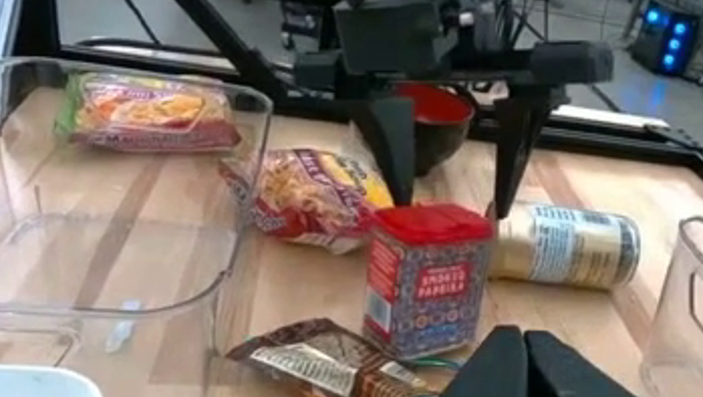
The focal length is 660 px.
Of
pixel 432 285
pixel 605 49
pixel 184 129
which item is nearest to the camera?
pixel 605 49

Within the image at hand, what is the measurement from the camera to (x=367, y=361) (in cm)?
36.2

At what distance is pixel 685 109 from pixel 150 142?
420.6cm

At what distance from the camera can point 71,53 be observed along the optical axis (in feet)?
2.389

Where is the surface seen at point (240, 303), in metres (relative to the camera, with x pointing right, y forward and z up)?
(-0.068, 0.427, -0.067)

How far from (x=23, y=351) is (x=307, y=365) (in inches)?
5.92

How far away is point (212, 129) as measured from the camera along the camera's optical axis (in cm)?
58.5

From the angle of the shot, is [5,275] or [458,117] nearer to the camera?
[5,275]

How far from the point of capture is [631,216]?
61.9cm

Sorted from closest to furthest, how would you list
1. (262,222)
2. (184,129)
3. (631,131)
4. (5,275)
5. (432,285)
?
(432,285)
(5,275)
(262,222)
(184,129)
(631,131)

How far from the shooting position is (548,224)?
1.513 feet

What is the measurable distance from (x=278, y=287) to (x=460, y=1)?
0.221 m

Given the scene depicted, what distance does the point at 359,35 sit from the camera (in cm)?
33.0

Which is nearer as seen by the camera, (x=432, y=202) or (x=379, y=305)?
(x=379, y=305)

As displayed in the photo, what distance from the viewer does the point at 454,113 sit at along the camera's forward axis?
632 mm

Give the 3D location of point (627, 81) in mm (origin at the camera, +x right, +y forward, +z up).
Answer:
(1943, 4426, 832)

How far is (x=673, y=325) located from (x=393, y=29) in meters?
0.237

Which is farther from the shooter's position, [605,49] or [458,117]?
[458,117]

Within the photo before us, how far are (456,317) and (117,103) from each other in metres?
0.336

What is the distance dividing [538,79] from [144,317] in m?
0.216

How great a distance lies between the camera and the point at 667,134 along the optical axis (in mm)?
797

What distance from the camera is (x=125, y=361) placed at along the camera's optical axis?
0.864 ft

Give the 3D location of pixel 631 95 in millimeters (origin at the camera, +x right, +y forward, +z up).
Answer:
(1842, 4128, 685)
